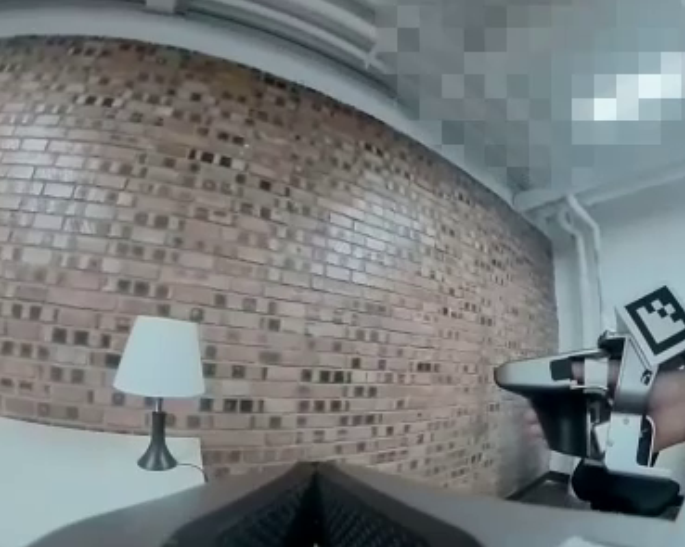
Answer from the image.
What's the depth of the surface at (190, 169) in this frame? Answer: Around 961 millimetres.
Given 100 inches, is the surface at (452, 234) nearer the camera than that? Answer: Yes.
